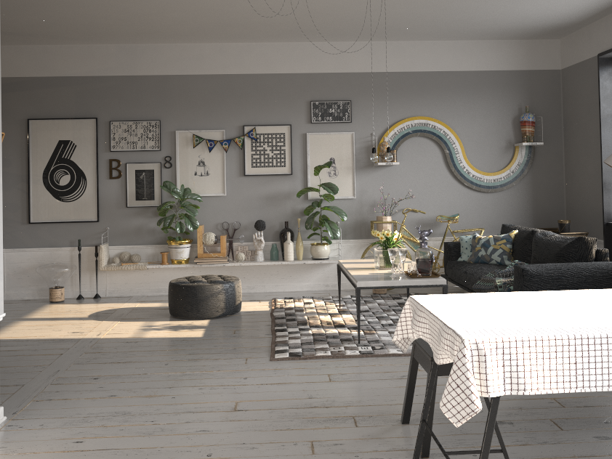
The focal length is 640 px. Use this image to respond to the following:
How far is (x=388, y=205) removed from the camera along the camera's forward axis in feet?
25.6

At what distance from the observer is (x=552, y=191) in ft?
25.9

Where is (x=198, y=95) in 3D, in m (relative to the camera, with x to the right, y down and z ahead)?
(-1.29, -1.60, 7.59)

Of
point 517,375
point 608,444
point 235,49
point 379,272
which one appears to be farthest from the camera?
point 235,49

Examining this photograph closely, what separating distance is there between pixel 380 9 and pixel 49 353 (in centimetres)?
431

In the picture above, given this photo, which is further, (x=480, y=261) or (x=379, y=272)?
(x=480, y=261)

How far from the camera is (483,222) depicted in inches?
310

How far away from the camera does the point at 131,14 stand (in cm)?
620

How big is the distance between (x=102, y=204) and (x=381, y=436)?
5.26m

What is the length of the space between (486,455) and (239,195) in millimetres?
5819

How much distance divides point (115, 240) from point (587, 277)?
16.9 ft

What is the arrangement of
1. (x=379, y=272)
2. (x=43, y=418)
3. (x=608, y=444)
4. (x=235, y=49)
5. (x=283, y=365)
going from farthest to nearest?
1. (x=235, y=49)
2. (x=379, y=272)
3. (x=283, y=365)
4. (x=43, y=418)
5. (x=608, y=444)

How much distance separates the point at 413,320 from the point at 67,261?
5.94 m

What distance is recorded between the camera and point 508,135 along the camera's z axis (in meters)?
7.82

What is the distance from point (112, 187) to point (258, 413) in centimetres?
464

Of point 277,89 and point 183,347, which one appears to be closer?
point 183,347

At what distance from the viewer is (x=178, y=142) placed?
24.9 ft

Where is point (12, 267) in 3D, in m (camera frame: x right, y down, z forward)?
(-3.45, 0.44, 7.62)

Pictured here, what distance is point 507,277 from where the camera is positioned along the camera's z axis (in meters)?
5.68

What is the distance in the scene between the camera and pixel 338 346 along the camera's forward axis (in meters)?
5.04

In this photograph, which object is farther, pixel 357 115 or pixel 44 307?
pixel 357 115

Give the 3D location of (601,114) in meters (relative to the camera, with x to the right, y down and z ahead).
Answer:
(3.19, -1.24, 6.87)

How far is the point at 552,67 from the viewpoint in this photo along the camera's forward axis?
7.80 meters
